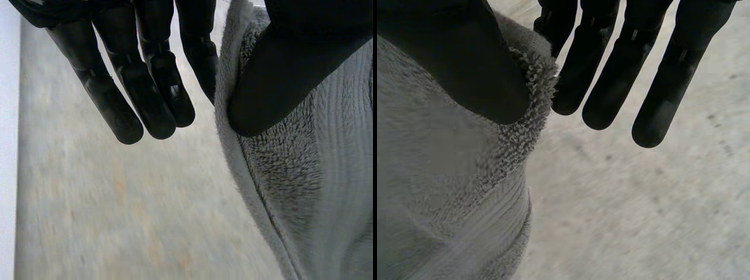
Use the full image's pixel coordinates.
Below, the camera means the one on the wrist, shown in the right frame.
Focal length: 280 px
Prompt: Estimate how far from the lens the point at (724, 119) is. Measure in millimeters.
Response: 403

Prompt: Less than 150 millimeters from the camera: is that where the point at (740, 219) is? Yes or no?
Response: No

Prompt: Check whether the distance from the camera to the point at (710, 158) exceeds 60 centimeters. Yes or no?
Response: No

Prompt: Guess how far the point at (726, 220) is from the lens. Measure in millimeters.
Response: 361

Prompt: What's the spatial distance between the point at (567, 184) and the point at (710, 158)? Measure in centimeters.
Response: 20.3

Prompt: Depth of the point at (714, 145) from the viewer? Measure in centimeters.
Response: 39.1

